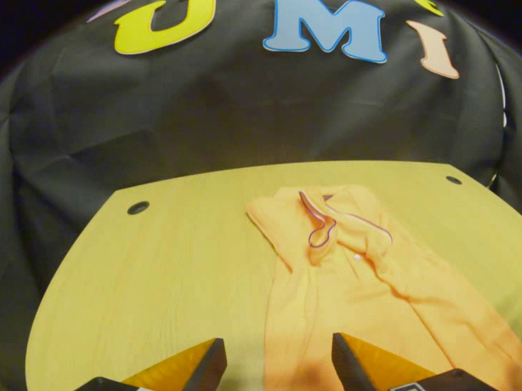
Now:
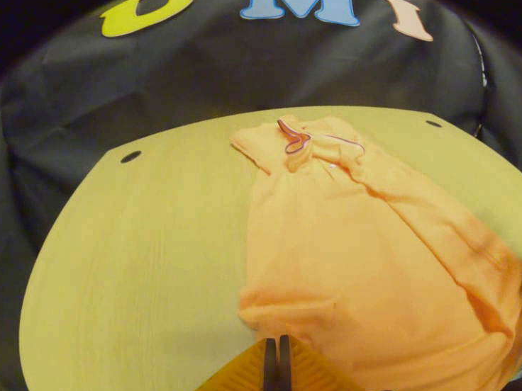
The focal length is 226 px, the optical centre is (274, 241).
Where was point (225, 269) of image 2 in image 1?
[241, 381]
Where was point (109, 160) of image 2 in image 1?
[115, 207]
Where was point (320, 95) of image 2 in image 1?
[341, 148]
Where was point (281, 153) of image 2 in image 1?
[304, 240]
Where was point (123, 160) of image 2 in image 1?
[130, 210]
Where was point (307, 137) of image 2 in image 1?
[333, 222]
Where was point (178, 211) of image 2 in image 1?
[188, 301]
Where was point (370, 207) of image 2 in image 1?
[393, 310]
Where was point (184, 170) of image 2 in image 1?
[195, 241]
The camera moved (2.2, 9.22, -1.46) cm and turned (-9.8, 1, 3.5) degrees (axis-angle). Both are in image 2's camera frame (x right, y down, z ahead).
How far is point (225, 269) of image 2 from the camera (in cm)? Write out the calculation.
Same point in image 1: (241, 381)
Lens distortion: too large to triangulate
Depth ≈ 21.8 cm
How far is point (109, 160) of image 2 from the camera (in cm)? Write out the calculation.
Same point in image 1: (115, 207)
Lens distortion: too large to triangulate
Depth ≈ 48.0 cm
